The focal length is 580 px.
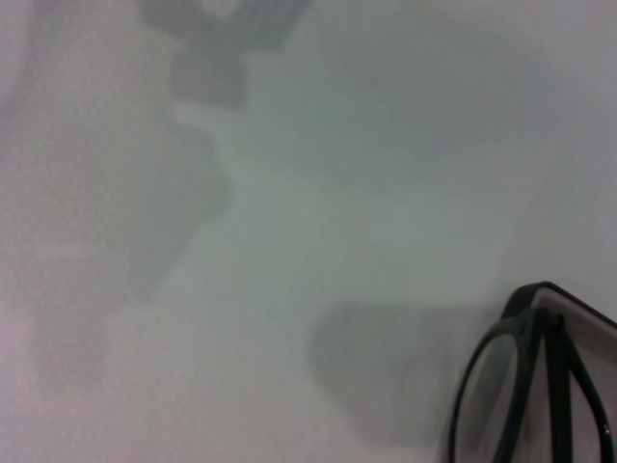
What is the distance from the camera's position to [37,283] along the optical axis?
0.657 feet

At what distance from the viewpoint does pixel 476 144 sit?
26.8 cm

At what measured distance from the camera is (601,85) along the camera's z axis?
0.981 ft

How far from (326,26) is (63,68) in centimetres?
10.7

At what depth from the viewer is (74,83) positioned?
8.38 inches

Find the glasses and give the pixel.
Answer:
(500, 386)

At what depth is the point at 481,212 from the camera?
264 mm

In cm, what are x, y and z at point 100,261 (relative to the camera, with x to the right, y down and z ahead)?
(-7.6, 1.0, 20.7)

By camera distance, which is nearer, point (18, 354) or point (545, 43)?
point (18, 354)

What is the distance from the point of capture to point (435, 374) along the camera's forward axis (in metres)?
0.244

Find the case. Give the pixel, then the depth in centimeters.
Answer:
(578,314), 26.4 centimeters

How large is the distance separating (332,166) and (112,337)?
0.107m

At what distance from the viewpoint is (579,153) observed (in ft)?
0.944

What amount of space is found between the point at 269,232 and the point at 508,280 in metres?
0.112

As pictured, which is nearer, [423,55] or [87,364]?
[87,364]

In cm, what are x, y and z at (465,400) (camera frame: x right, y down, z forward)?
(6.2, 7.0, 24.5)

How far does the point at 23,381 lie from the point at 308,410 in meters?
0.100

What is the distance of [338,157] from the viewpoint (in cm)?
24.4
